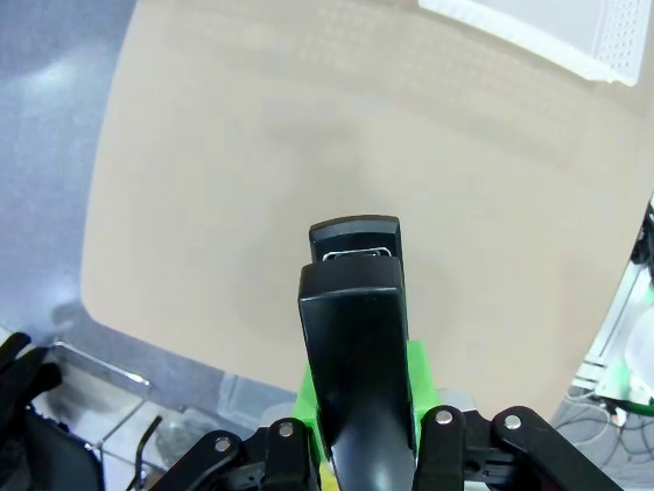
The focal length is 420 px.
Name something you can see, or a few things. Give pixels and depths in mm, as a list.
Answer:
- black stapler (353,376): 111 mm

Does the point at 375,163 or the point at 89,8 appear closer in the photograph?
the point at 375,163

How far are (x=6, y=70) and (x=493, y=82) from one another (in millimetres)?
1865

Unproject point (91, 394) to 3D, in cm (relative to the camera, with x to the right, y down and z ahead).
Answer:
(-104.3, 65.1, 158.5)

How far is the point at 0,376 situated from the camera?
3.982 ft

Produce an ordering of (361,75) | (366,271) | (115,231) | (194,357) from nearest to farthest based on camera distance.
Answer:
(366,271), (361,75), (115,231), (194,357)

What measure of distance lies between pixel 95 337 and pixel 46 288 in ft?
1.00

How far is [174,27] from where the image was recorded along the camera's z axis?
14.69 inches

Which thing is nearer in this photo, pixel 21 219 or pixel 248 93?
pixel 248 93

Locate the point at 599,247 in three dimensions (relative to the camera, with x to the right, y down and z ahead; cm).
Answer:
(29.6, 0.1, 39.4)

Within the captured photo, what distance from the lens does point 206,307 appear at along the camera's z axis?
0.44m

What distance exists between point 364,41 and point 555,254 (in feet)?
0.95

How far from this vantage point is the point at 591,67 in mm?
302

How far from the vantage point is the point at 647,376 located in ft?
1.62

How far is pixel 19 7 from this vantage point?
1.22m

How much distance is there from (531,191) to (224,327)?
35.2 cm

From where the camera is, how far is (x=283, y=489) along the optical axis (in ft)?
0.27

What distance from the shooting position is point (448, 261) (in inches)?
16.19
